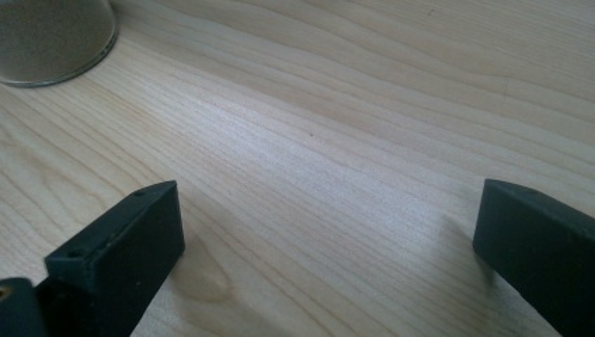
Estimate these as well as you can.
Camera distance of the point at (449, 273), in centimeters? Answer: Estimated at 7.8 centimeters.
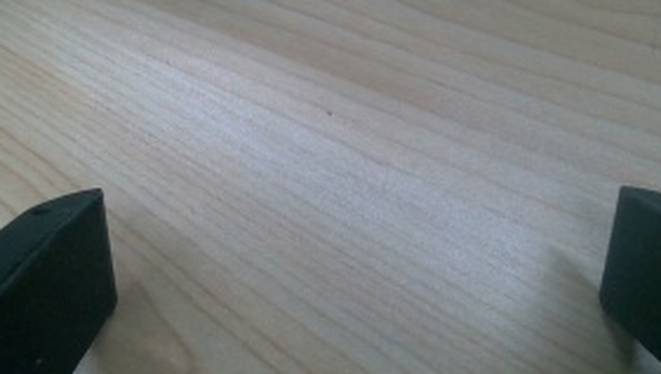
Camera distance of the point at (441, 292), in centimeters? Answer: Estimated at 8.3 centimeters.
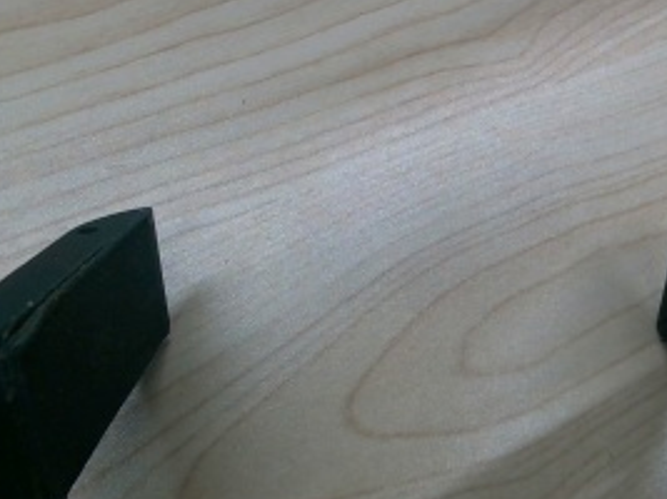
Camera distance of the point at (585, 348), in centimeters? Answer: Estimated at 10.3 centimeters.
